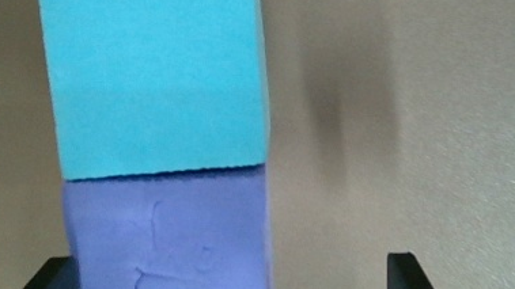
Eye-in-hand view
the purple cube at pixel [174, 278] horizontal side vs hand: Left
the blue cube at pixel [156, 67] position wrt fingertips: 2 cm left, 6 cm up, 1 cm back
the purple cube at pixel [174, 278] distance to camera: 15 cm
